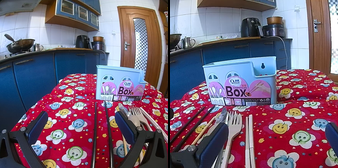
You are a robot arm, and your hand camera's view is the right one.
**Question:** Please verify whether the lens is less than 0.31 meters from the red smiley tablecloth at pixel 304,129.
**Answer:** yes

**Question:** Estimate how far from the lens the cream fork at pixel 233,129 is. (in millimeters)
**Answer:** 194

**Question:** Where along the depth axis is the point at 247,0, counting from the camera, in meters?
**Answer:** 1.174

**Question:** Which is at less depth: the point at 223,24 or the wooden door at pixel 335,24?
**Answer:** wooden door at pixel 335,24

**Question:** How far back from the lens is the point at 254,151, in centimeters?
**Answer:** 14.6

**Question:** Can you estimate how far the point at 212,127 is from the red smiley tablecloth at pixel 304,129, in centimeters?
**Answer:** 16.2

